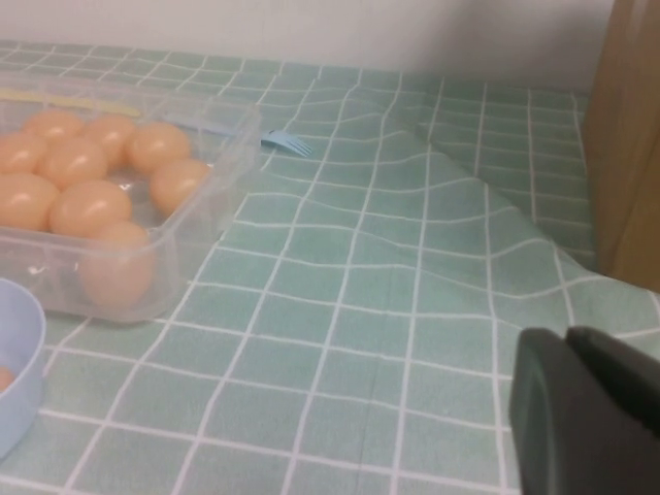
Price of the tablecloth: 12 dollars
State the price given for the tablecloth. 12 dollars
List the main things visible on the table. Plastic container, eggs, blue fork, bluish bowl, brown box
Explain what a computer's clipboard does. It temporarily holds copied or cut data so that it can be pasted elsewhere.
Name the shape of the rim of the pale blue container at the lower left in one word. Round
Work out how far the spot at pixel column 308, row 185 is from the box seen at column 223, row 197. Answer in a sentence. In the real scene, the spot at pixel column 308, row 185 and the box seen at column 223, row 197 are separated by 3.8 in, point to point.
What's the depth to the spot at pixel column 373, row 236? Answer in a sentence. Measured from the camera, the spot at pixel column 373, row 236 is 17.2 in away.
Is the spot at pixel column 308, row 185 farther from the camera than the spot at pixel column 364, row 59? no
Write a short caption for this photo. Tabletop with a container of eggs
What's the range from the camera to the box seen at column 223, row 197? Answer in a sentence. The box seen at column 223, row 197 is at a depth of 16.3 in.
